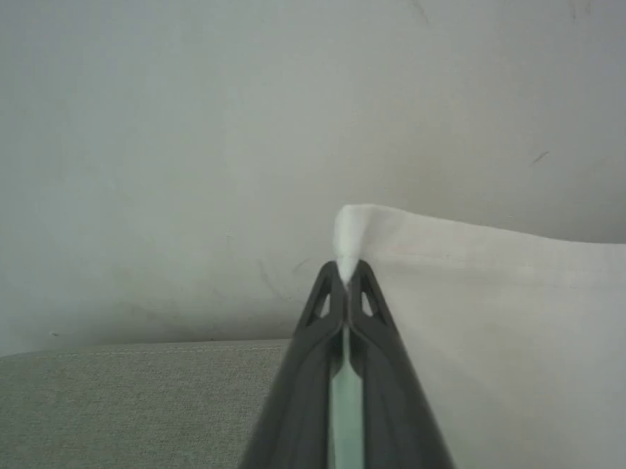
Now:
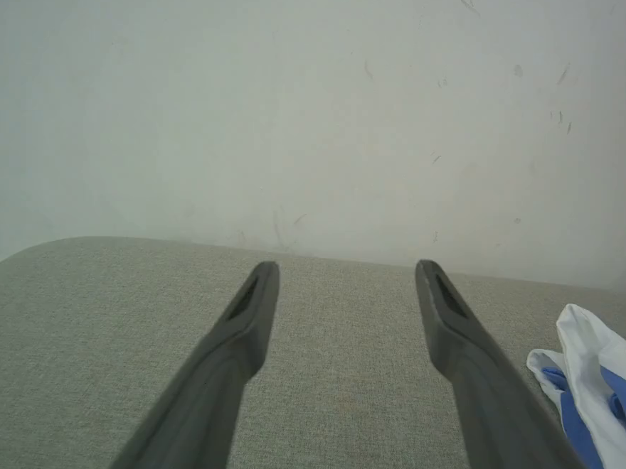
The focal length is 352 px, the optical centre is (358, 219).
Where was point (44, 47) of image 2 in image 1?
out of view
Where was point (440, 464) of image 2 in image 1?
out of view
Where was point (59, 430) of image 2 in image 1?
out of view
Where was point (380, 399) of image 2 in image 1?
out of view
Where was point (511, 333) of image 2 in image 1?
out of view
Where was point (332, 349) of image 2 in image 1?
out of view
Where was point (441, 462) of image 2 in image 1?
out of view
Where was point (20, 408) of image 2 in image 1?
out of view
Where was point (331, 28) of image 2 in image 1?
out of view
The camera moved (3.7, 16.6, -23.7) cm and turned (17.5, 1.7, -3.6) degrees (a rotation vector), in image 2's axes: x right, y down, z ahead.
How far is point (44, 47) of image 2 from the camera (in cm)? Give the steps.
Match in image 1: out of view, so can't triangulate
Depth ≈ 44.0 cm
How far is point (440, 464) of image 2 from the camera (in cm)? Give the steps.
Match in image 1: out of view, so can't triangulate
Depth ≈ 20.1 cm
